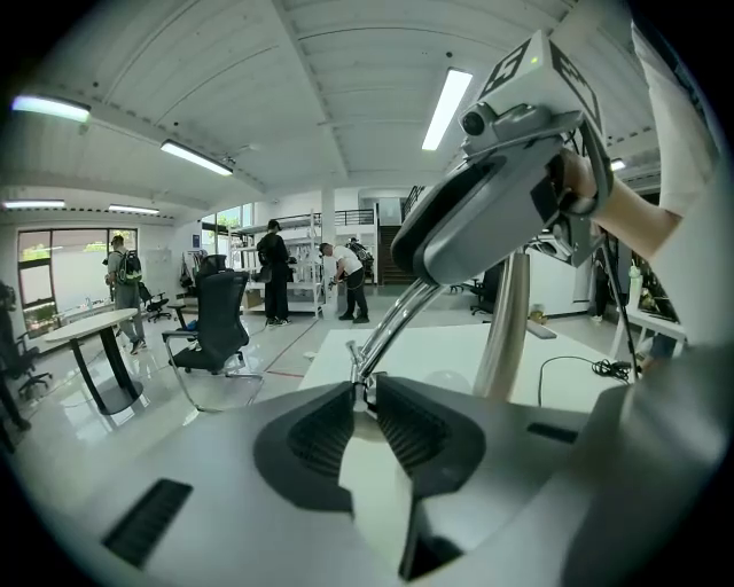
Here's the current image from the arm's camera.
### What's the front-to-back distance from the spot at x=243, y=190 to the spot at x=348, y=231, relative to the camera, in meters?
approximately 1.32 m

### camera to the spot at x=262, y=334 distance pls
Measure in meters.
approximately 2.32 m

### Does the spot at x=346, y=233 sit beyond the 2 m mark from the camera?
yes

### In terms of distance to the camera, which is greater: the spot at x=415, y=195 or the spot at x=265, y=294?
the spot at x=415, y=195

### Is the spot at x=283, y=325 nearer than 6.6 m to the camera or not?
yes

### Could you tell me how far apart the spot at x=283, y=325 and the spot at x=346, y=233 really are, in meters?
approximately 2.78 m

